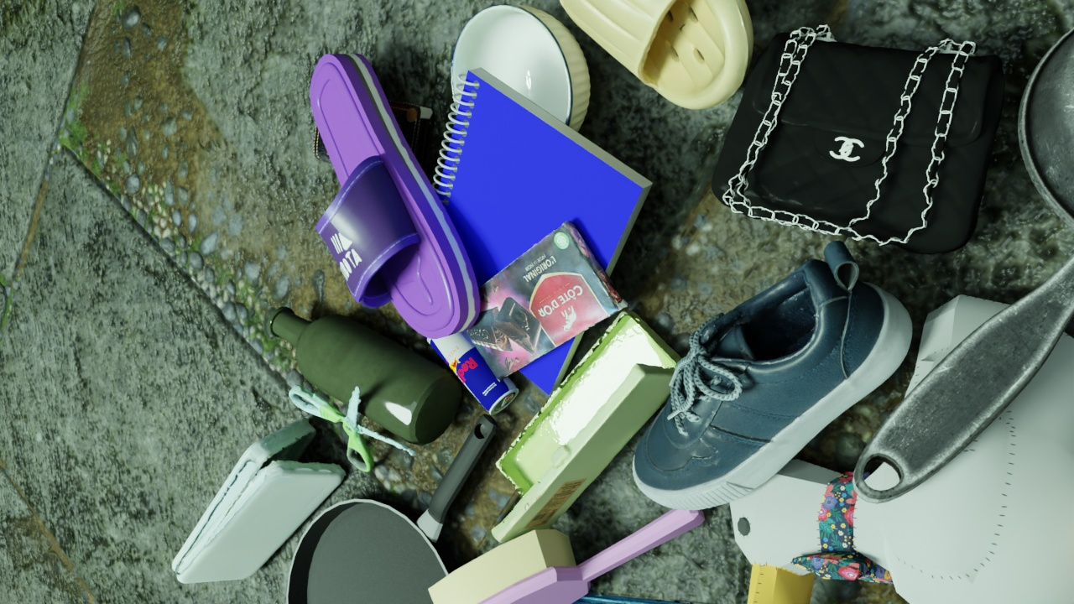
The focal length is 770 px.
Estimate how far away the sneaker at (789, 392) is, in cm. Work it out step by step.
Opposite edges: (636, 486), (874, 285)
Actual span parallel to the image plane ≈ 20.4 cm
Apparent span = √((874 − 636)² + (486 − 285)²) = 312 px
Distance = focal length × actual span ÷ apparent span = 770 × 20.4 ÷ 312 = 50.3 cm
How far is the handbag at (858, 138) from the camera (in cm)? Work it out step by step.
Opposite edges: (737, 107), (989, 160)
Actual span parallel to the image plane ≈ 15.5 cm
Apparent span = √((989 − 737)² + (160 − 107)²) = 258 px
Distance = focal length × actual span ÷ apparent span = 770 × 15.5 ÷ 258 = 46.3 cm
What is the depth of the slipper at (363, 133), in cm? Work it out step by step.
Opposite edges: (331, 54), (453, 333)
Actual span parallel to the image plane ≈ 25.1 cm
Apparent span = √((453 − 331)² + (333 − 54)²) = 305 px
Distance = focal length × actual span ÷ apparent span = 770 × 25.1 ÷ 305 = 63.4 cm
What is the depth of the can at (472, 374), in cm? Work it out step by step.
Opposite edges: (445, 336), (507, 406)
Actual span parallel to the image plane ≈ 8.1 cm
Apparent span = √((507 − 445)² + (406 − 336)²) = 94 px
Distance = focal length × actual span ÷ apparent span = 770 × 8.1 ÷ 94 = 66.4 cm
